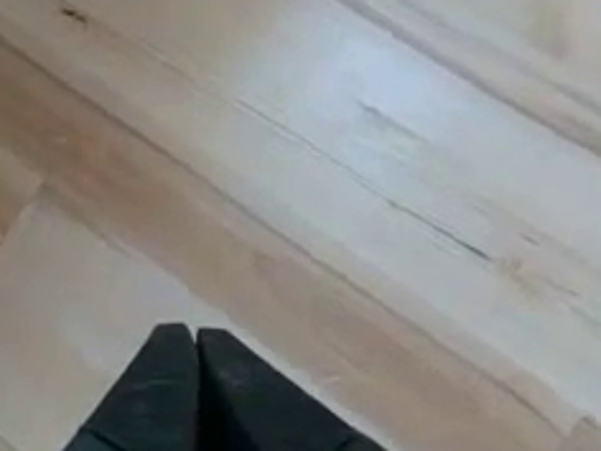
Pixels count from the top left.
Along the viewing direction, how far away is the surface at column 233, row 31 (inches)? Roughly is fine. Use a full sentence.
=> The estimated depth of the surface at column 233, row 31 from the camera is 12 in.
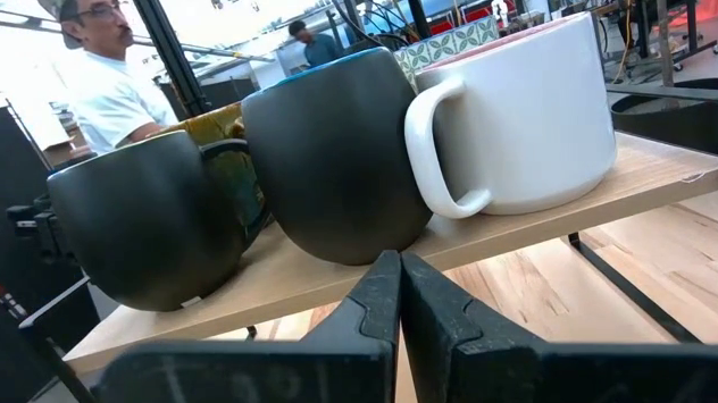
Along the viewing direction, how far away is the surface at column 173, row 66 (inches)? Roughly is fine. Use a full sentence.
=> The estimated depth of the surface at column 173, row 66 from the camera is 28 in.
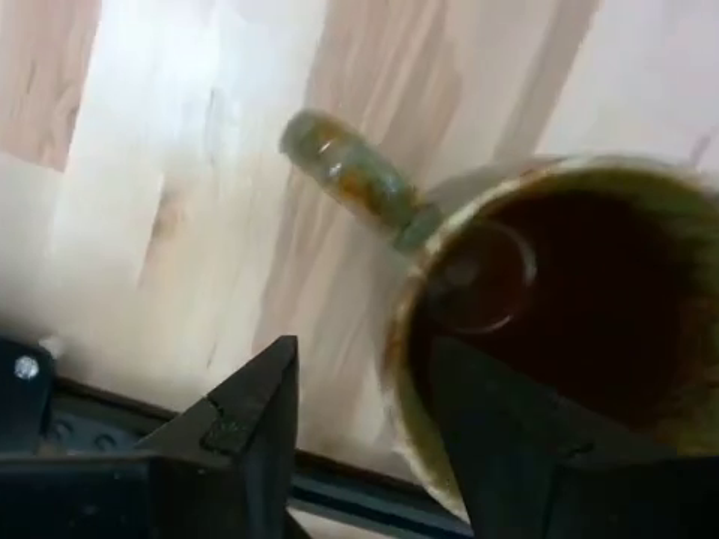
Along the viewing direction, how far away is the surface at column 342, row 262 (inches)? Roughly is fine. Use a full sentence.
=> The estimated depth of the surface at column 342, row 262 from the camera is 9 in.
